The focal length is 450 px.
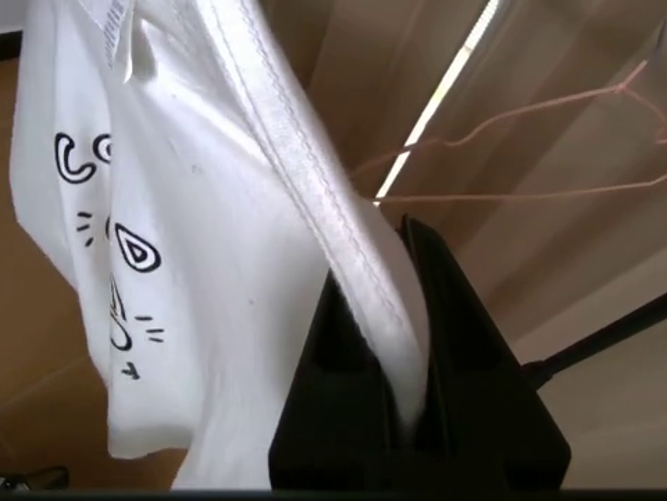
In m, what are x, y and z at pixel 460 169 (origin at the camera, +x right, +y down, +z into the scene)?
(0.241, -0.154, 0.834)

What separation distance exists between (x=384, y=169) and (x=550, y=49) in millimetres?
397

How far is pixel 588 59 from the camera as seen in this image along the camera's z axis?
1.879 feet

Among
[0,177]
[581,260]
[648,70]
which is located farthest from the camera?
[0,177]

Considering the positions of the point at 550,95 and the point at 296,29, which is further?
the point at 296,29

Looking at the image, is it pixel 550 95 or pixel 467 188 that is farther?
pixel 467 188

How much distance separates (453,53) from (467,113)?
9.6cm

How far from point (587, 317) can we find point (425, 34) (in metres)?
0.552

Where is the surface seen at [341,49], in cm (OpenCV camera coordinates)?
(1.6, -39.0, 86.7)

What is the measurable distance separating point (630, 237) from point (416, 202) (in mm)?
422

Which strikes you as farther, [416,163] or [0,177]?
[0,177]

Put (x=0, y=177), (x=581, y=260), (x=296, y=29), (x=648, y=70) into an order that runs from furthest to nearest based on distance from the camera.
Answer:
(x=0, y=177)
(x=296, y=29)
(x=581, y=260)
(x=648, y=70)

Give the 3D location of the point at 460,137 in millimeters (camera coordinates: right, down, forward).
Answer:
(223, -198, 770)

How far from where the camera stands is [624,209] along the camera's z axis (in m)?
0.629

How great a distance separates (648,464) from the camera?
0.811 meters

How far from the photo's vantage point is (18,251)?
129.2 cm

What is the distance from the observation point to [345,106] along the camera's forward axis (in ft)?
3.111

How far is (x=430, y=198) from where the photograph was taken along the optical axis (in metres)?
0.921

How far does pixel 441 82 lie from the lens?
0.732 metres

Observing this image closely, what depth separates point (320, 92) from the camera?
0.977 metres

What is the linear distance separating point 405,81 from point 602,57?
333 mm

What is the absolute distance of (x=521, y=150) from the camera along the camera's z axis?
0.700 m

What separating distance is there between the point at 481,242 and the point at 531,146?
0.224m
